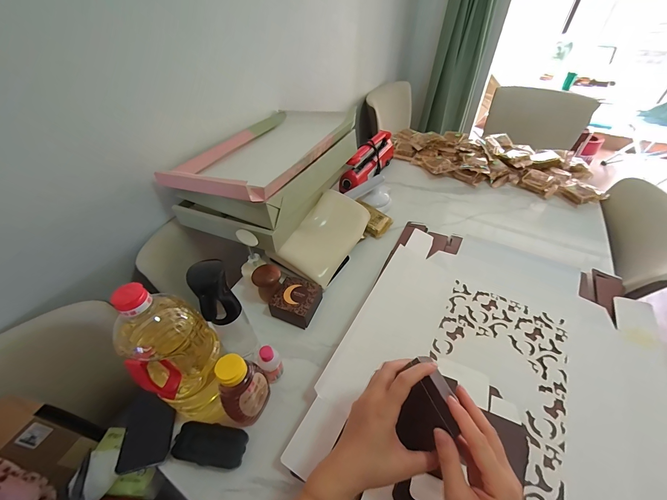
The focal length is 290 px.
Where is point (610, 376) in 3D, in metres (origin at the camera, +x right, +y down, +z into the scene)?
(0.468, 0.215, 0.482)

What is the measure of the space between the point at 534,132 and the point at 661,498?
1.48 metres

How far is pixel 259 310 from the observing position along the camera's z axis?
63.2 cm

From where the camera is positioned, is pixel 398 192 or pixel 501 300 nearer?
pixel 501 300

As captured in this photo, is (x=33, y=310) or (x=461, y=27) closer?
(x=33, y=310)

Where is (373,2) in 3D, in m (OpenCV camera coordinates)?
(0.164, -1.016, 1.172)

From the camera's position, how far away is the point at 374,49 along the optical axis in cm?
131.2

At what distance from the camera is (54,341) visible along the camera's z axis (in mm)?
567

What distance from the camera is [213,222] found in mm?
698

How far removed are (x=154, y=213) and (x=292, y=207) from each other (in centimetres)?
32.9

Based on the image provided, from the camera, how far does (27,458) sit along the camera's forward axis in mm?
461

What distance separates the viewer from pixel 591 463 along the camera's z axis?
15.87 inches

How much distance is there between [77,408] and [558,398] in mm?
944

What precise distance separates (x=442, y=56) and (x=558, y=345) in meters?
1.58

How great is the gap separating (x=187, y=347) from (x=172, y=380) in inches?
2.12

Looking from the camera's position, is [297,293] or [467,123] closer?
[297,293]

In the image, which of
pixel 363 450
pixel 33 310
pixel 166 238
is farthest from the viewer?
pixel 166 238

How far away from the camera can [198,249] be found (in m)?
0.72

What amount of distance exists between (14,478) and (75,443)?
4.36 inches

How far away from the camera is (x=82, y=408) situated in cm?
62.7

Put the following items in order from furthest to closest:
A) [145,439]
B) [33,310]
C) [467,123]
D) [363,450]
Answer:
[467,123] → [33,310] → [145,439] → [363,450]

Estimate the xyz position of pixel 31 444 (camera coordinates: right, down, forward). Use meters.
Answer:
(-0.490, 0.316, 0.463)

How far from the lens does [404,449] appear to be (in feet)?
1.02
